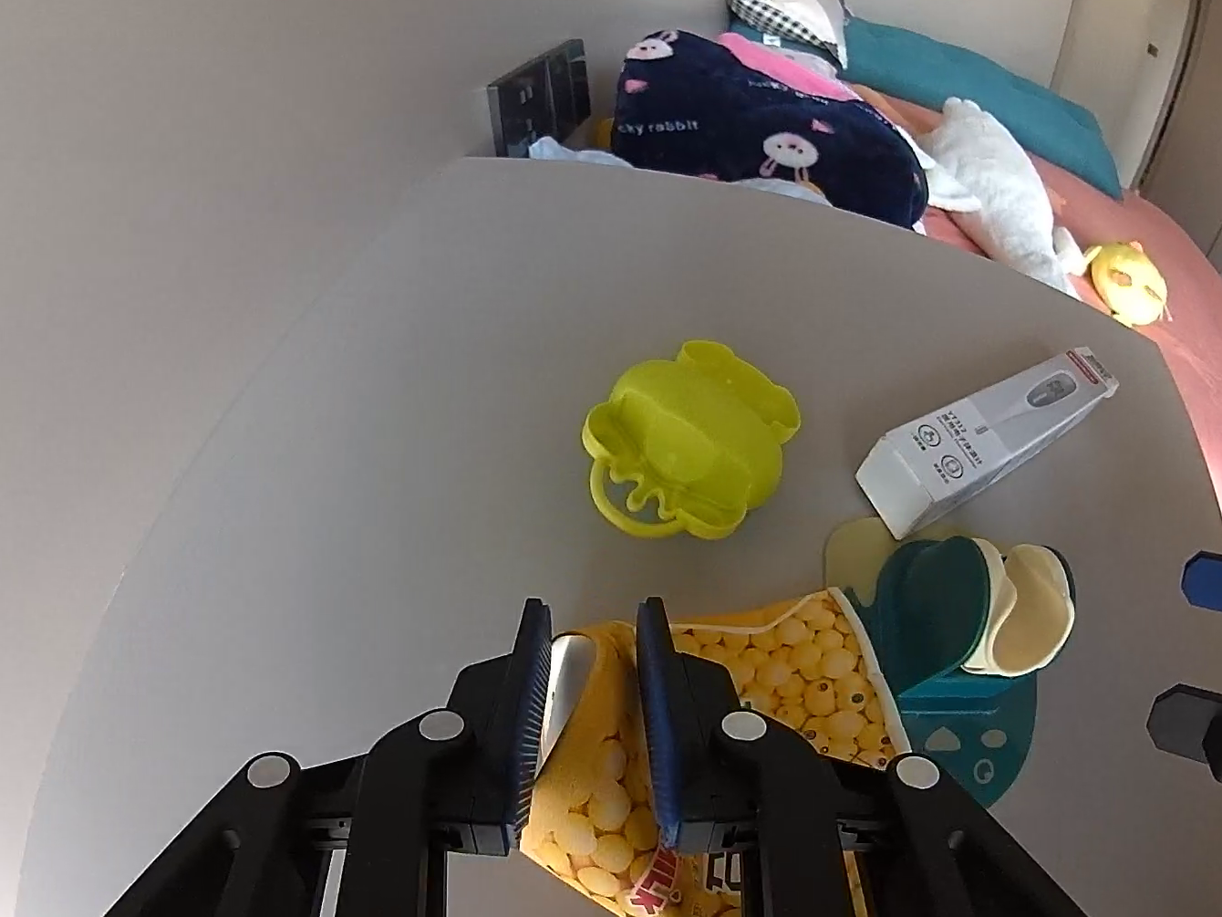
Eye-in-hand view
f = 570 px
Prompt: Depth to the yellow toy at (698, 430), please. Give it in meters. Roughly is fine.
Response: Close to 0.15 m.

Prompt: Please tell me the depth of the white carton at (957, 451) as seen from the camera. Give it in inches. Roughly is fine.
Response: 6 in.

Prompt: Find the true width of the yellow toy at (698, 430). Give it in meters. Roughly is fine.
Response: 0.05 m wide.

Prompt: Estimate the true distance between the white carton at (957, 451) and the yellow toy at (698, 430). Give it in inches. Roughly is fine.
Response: The distance is about 3 in.

